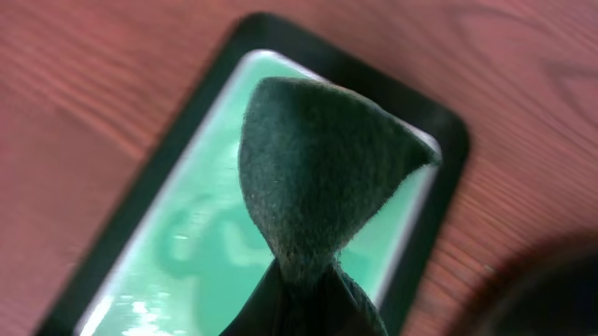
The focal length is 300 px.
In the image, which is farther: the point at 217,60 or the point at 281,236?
the point at 217,60

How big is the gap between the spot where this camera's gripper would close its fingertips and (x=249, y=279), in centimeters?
13.0

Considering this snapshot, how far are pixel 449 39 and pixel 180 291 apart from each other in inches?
11.78

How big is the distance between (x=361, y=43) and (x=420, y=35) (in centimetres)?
5.5

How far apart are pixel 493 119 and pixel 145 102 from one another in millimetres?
286

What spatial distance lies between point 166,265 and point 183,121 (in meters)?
0.101

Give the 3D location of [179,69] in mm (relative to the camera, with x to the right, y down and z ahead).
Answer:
(-94, -77, 234)

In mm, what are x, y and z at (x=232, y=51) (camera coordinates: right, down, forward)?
(-52, -88, 226)

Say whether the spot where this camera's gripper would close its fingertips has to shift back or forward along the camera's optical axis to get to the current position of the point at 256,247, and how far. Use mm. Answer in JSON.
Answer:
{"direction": "forward", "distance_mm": 121}

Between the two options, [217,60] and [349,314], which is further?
[217,60]

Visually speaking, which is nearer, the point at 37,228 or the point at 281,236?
the point at 281,236

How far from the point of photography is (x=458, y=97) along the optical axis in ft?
0.853

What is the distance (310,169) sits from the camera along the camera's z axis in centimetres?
8.2

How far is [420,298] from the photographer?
0.227 meters

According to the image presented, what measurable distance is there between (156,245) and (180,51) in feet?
0.484

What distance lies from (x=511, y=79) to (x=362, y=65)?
157 millimetres

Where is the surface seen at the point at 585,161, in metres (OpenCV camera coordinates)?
(0.250, -0.006, 0.265)

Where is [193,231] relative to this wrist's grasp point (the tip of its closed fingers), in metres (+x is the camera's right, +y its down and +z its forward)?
(-0.074, 0.011, 0.117)

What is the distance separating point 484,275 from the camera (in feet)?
0.775

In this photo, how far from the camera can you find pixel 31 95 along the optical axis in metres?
0.217

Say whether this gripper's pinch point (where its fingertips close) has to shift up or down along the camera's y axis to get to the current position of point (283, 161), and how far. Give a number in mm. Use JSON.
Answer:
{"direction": "up", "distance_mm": 36}

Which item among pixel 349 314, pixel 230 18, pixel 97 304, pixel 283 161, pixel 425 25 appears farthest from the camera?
pixel 425 25

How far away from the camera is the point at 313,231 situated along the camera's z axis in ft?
0.257

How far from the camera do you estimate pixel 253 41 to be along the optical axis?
0.232m

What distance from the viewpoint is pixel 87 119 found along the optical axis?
218 millimetres

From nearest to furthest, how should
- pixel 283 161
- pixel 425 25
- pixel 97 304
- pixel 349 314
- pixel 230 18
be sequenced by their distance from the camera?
pixel 349 314, pixel 283 161, pixel 97 304, pixel 230 18, pixel 425 25

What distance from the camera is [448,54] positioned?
266mm
